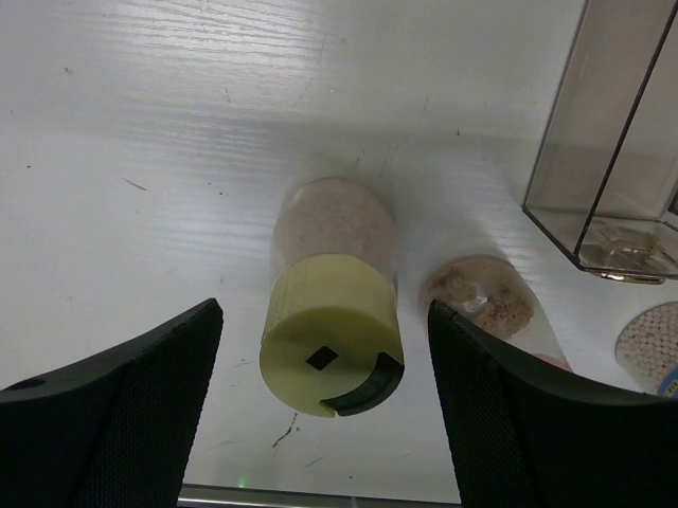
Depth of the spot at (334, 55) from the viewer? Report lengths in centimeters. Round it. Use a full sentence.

Looking through the camera, the spot at (334, 55) is about 19 centimeters away.

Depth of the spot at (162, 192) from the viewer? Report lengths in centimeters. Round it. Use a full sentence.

Looking through the camera, the spot at (162, 192) is about 22 centimeters away.

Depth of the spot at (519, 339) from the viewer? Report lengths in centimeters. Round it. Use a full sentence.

Looking through the camera, the spot at (519, 339) is about 24 centimeters away.

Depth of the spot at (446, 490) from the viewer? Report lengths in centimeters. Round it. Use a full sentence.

Looking through the camera, the spot at (446, 490) is about 33 centimeters away.

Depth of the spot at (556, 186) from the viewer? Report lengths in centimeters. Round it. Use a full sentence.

Looking through the camera, the spot at (556, 186) is about 21 centimeters away.

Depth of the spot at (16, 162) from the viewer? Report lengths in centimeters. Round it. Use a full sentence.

Looking through the camera, the spot at (16, 162) is about 21 centimeters away.

